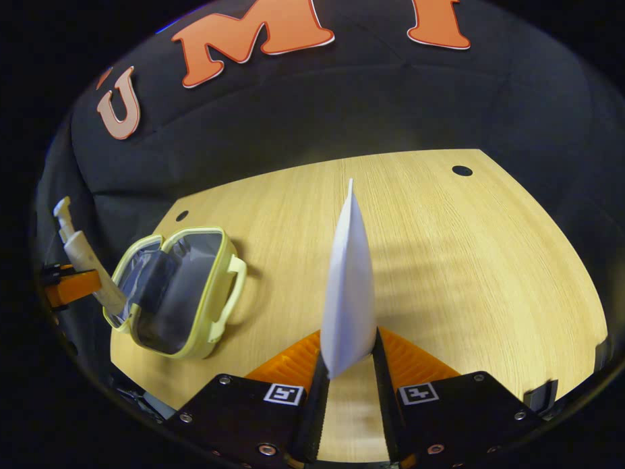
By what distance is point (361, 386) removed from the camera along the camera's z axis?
20.7cm

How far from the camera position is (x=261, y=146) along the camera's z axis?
552mm

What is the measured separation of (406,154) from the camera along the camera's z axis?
54.8cm

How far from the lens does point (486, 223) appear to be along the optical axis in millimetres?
318

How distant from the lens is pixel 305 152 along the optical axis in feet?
1.88

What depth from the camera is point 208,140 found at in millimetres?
513

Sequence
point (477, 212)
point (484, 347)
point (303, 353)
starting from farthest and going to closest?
point (477, 212) → point (484, 347) → point (303, 353)

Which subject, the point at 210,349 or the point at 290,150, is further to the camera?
the point at 290,150

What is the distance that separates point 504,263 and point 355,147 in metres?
0.49

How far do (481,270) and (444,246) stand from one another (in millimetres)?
82

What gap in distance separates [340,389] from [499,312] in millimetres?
259

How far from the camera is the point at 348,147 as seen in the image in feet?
1.81

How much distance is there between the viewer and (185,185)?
66.8 cm

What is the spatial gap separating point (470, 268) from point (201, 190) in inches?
32.42

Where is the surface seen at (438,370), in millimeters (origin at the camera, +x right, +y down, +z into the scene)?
(54, 72, 68)

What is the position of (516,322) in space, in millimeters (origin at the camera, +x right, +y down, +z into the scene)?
(287, 148, 179)

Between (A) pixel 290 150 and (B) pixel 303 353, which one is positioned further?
(A) pixel 290 150

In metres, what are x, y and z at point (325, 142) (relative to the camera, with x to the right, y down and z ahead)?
(0.026, -0.281, 0.539)

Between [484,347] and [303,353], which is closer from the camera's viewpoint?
[303,353]

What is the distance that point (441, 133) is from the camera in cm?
46.2

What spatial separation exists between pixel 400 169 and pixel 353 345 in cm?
52.4

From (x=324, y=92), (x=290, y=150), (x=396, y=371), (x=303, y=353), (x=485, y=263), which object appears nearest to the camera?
(x=396, y=371)

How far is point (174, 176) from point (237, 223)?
373mm
